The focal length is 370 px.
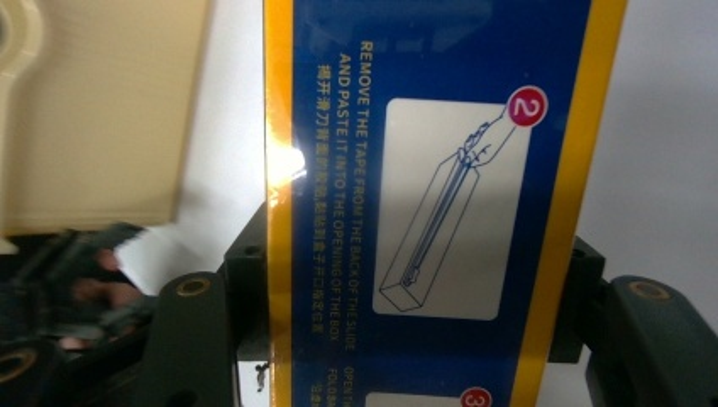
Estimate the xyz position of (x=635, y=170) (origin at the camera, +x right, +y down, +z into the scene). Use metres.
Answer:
(0.119, -0.014, 0.157)

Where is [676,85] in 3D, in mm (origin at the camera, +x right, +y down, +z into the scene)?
(130, -48, 149)

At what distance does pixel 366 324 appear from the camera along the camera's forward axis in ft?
0.243

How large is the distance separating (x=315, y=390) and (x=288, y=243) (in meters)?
0.034

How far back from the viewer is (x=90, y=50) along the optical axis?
0.309 metres

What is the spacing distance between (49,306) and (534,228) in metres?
0.378

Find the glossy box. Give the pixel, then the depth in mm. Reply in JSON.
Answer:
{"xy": [424, 170], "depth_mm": 66}

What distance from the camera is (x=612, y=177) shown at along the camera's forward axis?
0.533 ft

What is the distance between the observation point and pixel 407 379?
0.251 feet

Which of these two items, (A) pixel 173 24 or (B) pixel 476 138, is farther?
(A) pixel 173 24

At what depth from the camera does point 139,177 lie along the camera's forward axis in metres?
0.381

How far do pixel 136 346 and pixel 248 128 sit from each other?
0.303 metres

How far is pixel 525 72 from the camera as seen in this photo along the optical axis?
0.061 m

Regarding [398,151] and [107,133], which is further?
[107,133]

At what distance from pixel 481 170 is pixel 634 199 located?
0.133 m

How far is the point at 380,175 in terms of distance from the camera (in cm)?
6.7

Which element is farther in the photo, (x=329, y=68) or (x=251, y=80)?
(x=251, y=80)

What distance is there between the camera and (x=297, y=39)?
61 millimetres
